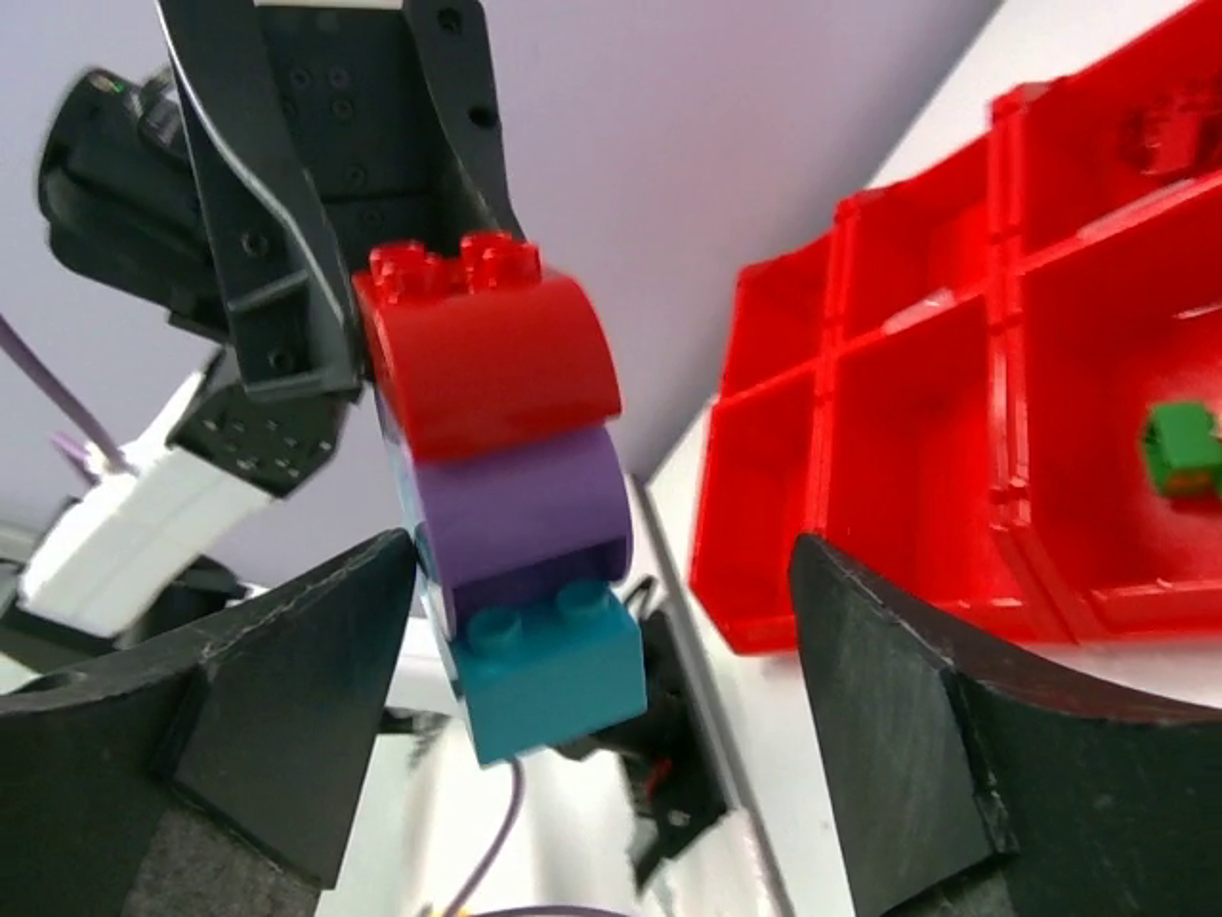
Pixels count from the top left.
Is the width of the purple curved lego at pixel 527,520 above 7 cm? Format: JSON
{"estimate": false}
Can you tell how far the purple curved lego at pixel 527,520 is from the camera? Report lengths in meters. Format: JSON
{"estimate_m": 0.112}
